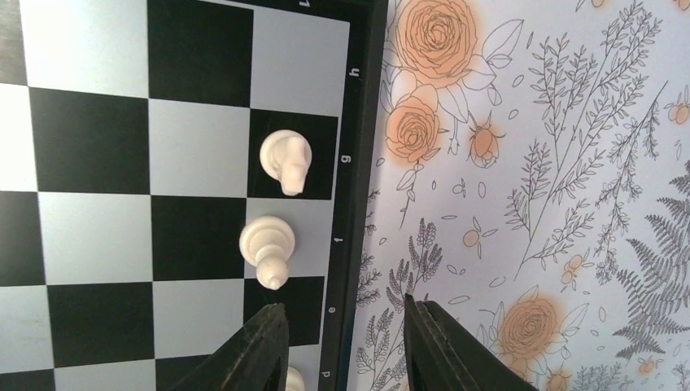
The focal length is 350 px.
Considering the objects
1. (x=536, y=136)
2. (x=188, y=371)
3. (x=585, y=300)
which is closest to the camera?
(x=188, y=371)

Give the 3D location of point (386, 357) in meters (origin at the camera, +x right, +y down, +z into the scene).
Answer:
(0.021, 0.083, 0.182)

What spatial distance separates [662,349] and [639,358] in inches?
0.85

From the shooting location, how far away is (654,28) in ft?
0.592

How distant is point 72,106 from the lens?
0.347ft

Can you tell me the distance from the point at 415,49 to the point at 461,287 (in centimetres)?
12.0

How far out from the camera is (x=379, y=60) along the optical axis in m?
0.129

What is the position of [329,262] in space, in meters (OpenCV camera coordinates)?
(-0.007, 0.026, 0.141)

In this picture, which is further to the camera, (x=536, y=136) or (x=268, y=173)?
(x=536, y=136)

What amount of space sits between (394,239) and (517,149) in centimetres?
7.8

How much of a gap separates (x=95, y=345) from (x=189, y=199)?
6.3cm

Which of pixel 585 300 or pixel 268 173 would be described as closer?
pixel 268 173

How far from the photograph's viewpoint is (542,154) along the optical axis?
0.588ft

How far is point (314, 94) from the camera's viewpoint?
125 millimetres

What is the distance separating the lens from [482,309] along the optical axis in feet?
0.630

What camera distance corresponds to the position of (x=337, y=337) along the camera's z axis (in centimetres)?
15.1

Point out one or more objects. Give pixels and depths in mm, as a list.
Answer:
- knight [286, 161]: 101 mm

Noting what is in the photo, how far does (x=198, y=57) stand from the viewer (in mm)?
112
